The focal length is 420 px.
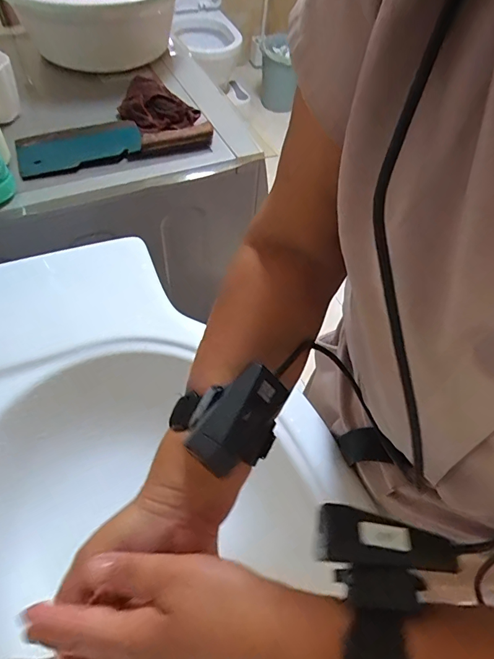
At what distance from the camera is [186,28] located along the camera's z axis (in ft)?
7.320

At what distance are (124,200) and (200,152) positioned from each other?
159 mm

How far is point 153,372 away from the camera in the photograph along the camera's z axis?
50.1cm

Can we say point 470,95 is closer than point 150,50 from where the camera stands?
Yes

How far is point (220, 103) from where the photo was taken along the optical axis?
3.688ft

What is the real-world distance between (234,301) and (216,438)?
0.102 m

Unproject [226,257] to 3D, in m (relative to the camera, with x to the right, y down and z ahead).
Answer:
(-0.043, -0.149, 0.870)

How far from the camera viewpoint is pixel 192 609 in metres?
0.218

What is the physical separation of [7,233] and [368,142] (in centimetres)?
58.0

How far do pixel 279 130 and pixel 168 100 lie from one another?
6.493 feet

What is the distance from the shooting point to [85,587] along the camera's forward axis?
0.846 feet

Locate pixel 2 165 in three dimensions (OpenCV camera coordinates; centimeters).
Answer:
(-33.1, -22.2, 56.5)

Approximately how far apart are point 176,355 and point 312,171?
0.976 feet

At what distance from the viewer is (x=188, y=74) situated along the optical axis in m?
0.998

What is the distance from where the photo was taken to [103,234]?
0.679 meters

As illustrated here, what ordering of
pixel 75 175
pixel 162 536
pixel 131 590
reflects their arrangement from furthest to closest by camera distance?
1. pixel 75 175
2. pixel 162 536
3. pixel 131 590

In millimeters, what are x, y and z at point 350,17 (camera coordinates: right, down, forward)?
(48, -146, 196)

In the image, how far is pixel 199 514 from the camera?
0.912 feet

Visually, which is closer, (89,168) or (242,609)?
(242,609)

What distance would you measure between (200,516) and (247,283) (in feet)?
0.530

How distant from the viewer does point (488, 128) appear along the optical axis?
0.481 ft

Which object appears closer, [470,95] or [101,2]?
[470,95]

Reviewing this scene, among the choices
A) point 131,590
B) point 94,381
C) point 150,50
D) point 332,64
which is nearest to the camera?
point 332,64
